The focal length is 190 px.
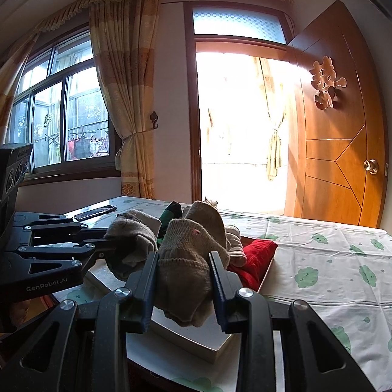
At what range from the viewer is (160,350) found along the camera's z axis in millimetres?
146

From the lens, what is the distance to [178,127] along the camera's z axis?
3.950 ft

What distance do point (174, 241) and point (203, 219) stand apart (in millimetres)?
36

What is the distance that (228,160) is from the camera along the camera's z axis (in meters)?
2.752

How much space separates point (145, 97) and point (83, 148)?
28.63 inches

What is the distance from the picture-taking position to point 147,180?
3.976 feet

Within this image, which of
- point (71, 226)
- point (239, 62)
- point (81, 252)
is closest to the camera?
point (81, 252)

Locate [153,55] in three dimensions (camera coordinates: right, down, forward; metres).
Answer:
(-0.285, -1.052, 1.075)

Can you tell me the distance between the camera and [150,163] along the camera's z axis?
4.014ft

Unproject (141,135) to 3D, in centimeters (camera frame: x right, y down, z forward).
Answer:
(-35.1, -40.6, 115.9)

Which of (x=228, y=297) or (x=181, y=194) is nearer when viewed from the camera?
(x=228, y=297)

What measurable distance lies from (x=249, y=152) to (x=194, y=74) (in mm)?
1796

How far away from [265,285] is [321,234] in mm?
288

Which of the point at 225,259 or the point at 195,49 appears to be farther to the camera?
the point at 195,49

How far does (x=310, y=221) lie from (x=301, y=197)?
2.574 feet

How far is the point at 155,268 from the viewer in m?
0.097

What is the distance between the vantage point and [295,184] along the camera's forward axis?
4.224ft

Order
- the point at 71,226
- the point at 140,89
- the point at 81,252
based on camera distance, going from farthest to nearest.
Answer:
the point at 140,89, the point at 71,226, the point at 81,252

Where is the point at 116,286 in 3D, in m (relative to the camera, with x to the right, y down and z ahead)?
(-0.122, 0.142, 0.250)

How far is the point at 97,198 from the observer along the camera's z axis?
4.173 feet

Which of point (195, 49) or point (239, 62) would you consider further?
point (239, 62)

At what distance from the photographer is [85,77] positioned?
1215mm

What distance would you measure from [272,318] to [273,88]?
3122 millimetres
